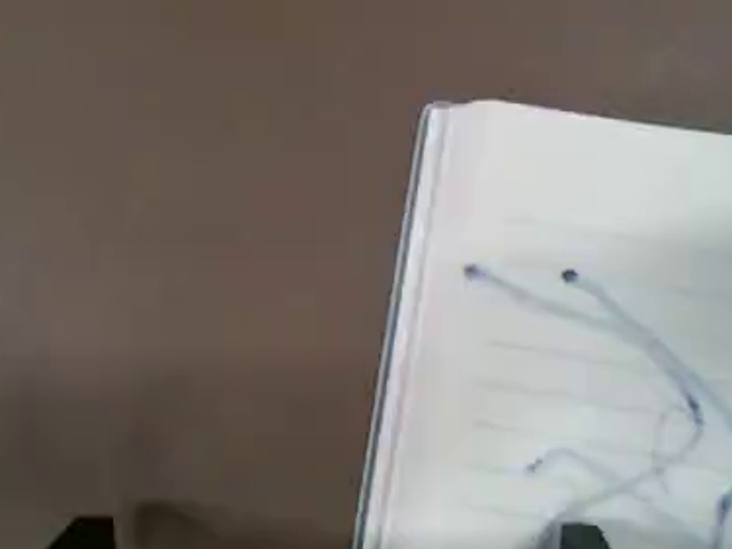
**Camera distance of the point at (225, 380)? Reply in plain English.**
155 mm, roughly.

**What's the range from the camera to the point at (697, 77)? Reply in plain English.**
Estimated at 147 mm.

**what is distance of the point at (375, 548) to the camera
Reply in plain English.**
That's 150 mm.

